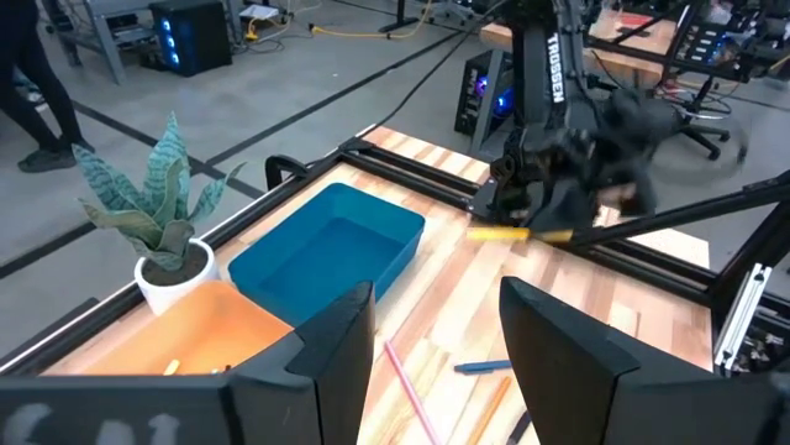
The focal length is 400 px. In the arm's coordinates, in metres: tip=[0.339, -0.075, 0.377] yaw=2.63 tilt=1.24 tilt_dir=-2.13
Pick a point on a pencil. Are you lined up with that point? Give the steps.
Pencil: pixel (500, 393)
Where the gripper would land if lowered straight down: below the image
Gap right in the image ≈ 0.168 m
Gap up in the image ≈ 0.184 m
Image right, in the arm's axes = (cos(yaw), sin(yaw)) = (cos(2.63), sin(2.63)) = (-0.872, 0.490)
Image up, in the arm's axes = (-sin(yaw), cos(yaw)) = (-0.490, -0.872)
Move = gap right · image right + gap up · image up = 0.168 · (-0.872, 0.490) + 0.184 · (-0.490, -0.872) = (-0.237, -0.078) m
Goal = tip + move = (0.339, -0.075) + (-0.237, -0.078) = (0.102, -0.153) m
Length of the move = √((-0.237)² + (-0.078)²) = 0.250 m
Lined up (within 0.02 m)? 0.250 ≥ 0.02, so no
